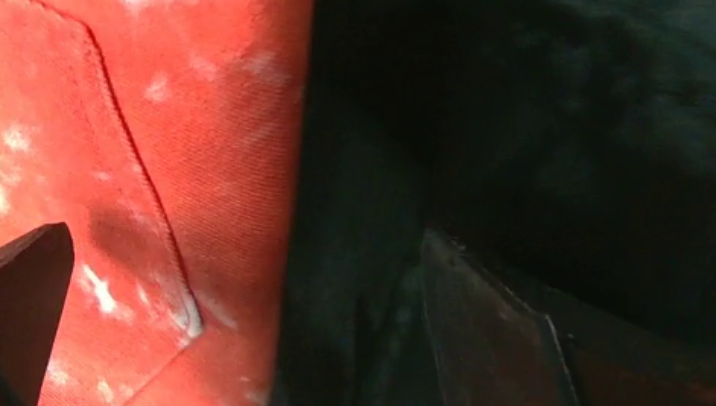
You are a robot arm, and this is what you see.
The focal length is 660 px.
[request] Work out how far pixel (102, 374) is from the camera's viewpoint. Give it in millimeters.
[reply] 173 millimeters
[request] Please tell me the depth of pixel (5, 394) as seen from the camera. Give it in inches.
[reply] 4.2 inches
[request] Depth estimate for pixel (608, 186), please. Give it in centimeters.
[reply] 12.6 centimeters
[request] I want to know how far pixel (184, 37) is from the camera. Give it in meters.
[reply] 0.118 meters
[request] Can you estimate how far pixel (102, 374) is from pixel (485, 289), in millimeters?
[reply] 114 millimeters
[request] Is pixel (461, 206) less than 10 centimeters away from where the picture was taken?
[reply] No
